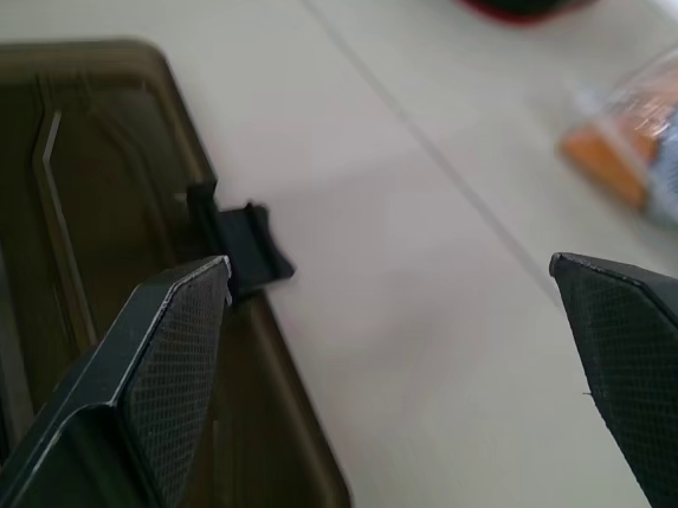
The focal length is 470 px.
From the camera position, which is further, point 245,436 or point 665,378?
point 245,436

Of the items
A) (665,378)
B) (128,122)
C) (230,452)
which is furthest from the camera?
(128,122)

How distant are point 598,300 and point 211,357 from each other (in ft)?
0.24

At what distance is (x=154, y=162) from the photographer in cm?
18.8

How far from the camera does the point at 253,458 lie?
0.15 m

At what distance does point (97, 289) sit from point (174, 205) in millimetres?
44

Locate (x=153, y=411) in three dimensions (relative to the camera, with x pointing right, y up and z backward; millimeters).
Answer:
(-25, -22, -63)

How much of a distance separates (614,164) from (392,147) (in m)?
0.13

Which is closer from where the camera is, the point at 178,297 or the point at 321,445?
the point at 178,297

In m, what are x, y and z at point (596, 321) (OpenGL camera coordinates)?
(0.047, -0.012, -0.086)

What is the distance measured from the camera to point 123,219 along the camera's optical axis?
17.3 cm

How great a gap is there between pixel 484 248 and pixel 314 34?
6.39 inches

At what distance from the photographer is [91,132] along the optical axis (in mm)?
186

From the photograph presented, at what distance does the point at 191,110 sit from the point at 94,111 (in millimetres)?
42

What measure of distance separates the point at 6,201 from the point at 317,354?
0.411 ft

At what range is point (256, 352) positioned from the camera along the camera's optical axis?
0.546 feet

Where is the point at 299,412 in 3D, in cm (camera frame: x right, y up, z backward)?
(-1.3, -5.5, -16.0)

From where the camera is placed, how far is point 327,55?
0.28m

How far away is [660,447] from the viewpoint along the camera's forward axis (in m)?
0.07

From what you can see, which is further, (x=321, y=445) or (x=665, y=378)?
(x=321, y=445)

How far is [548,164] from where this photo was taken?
0.30 meters

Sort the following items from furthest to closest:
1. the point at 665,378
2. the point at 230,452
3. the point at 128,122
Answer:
the point at 128,122, the point at 230,452, the point at 665,378

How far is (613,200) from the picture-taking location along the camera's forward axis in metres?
0.30
